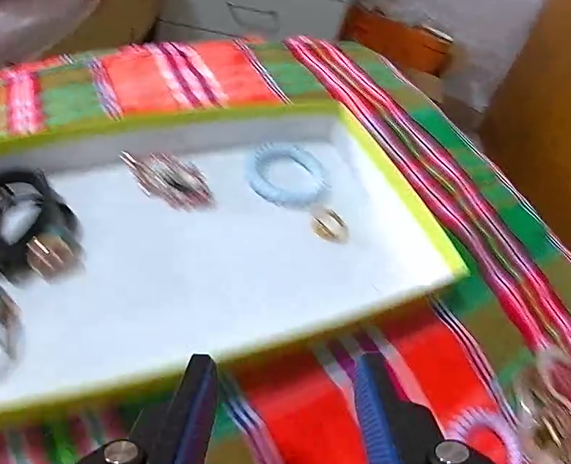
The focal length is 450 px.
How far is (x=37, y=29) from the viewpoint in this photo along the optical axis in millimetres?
497

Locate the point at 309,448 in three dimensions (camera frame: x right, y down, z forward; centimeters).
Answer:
(1.1, 9.6, 18.4)

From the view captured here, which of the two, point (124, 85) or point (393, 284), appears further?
point (124, 85)

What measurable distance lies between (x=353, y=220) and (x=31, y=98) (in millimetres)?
242

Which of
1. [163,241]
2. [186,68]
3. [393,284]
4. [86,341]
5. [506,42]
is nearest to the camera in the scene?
[86,341]

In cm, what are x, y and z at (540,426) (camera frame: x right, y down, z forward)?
(14.5, 10.9, 20.9)

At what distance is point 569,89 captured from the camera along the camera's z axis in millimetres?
940

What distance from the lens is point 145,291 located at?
0.212 m

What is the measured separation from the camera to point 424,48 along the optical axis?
1.105 metres

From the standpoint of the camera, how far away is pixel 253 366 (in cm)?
20.0

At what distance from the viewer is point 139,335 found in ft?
0.644

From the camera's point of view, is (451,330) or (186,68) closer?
(451,330)

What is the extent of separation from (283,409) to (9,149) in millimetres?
200

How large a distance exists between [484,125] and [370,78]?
1.179 m

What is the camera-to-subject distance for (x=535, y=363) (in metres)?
0.248

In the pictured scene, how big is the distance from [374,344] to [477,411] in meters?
0.071

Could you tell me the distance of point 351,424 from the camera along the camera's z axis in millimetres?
197

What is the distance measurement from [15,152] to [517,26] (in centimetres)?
145.1

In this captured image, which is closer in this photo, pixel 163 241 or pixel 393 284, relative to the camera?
pixel 163 241

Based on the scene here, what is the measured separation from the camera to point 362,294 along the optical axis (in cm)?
24.7

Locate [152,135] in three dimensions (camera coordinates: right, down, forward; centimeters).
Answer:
(-7.9, -5.8, 25.9)

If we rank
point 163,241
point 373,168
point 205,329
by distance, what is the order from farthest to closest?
point 373,168 → point 163,241 → point 205,329

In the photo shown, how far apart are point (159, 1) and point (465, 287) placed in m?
0.860
